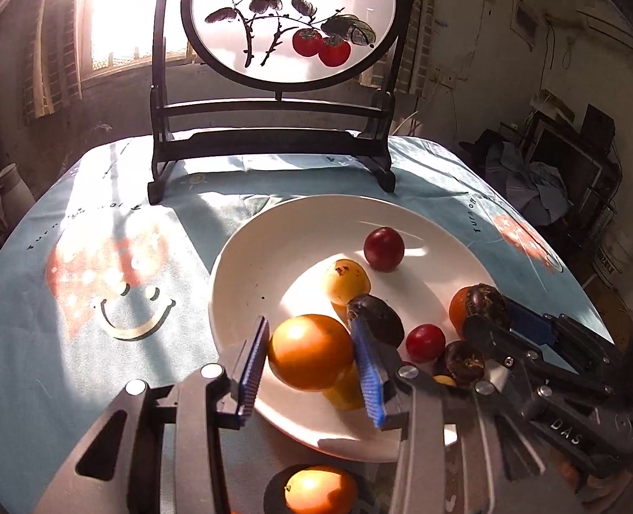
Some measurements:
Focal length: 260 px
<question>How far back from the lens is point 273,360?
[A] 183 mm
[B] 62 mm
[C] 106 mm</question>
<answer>C</answer>
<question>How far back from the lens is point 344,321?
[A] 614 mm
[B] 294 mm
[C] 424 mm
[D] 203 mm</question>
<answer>D</answer>
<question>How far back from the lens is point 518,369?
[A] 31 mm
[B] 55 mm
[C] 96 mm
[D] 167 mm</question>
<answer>C</answer>
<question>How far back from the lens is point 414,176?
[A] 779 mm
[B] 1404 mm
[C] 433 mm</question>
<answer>C</answer>
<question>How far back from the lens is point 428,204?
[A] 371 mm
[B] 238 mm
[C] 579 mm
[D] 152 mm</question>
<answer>A</answer>
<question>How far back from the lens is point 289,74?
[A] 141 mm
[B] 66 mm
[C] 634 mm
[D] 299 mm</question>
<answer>D</answer>
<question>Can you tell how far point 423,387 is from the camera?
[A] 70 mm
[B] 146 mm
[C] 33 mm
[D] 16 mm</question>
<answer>A</answer>
